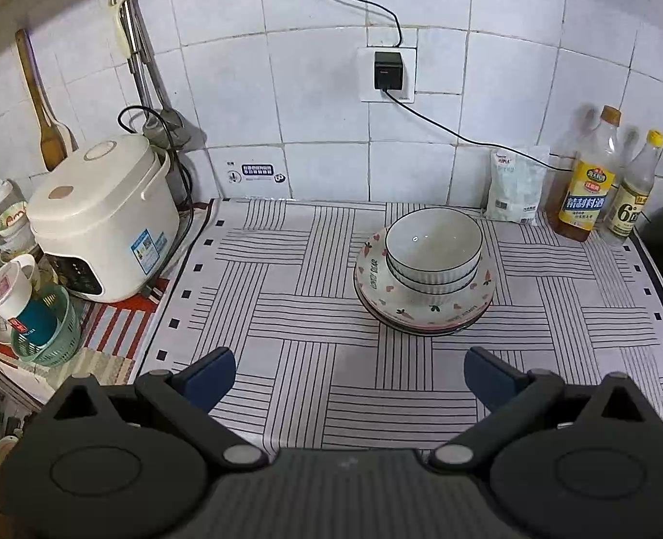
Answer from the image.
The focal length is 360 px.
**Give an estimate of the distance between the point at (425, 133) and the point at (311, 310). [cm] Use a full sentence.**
The vector from the point at (425, 133) to the point at (311, 310) has a length of 34.2 cm.

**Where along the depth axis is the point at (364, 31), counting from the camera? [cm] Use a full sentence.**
In camera coordinates, the point at (364, 31) has a depth of 44.2 cm.

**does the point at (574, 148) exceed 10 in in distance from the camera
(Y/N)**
Y

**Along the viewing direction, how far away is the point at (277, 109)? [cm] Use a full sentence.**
From the lens, the point at (277, 109) is about 54.9 cm away.

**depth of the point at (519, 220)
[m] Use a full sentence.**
The range from the camera to the point at (519, 220) is 0.592 m.

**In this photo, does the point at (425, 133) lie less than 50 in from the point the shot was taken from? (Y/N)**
Y

